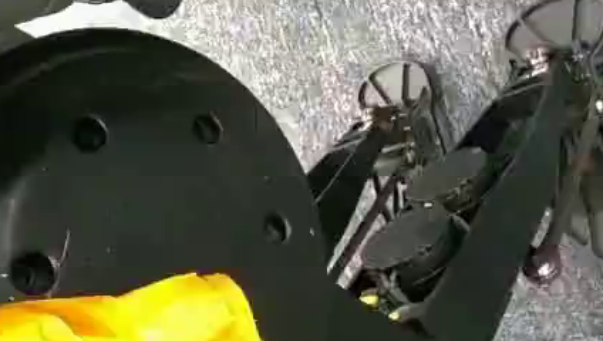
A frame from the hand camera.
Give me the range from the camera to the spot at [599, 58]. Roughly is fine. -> ~48 cm
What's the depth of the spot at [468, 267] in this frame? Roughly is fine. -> ~30 cm
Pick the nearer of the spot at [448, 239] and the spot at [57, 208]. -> The spot at [57, 208]
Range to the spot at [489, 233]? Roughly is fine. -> ~32 cm
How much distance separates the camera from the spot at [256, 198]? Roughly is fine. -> ~15 cm
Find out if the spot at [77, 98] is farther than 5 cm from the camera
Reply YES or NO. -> YES
